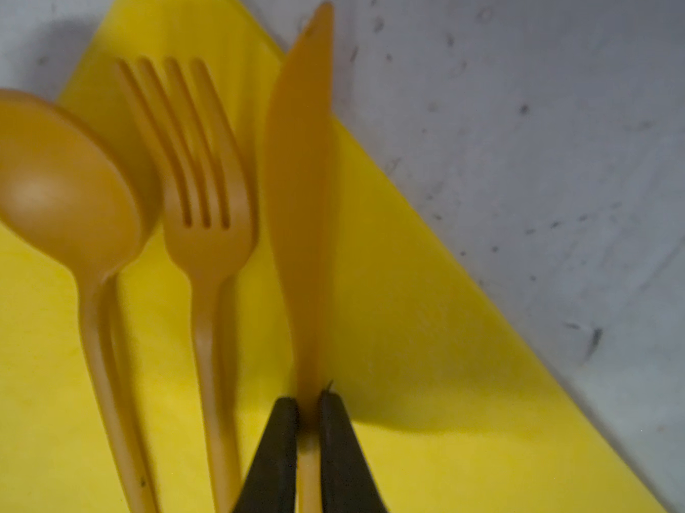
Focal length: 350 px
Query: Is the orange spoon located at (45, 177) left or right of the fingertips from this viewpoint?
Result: left
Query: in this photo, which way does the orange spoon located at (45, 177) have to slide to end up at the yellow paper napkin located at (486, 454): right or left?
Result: right
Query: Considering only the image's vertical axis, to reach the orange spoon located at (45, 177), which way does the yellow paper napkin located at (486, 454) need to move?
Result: up
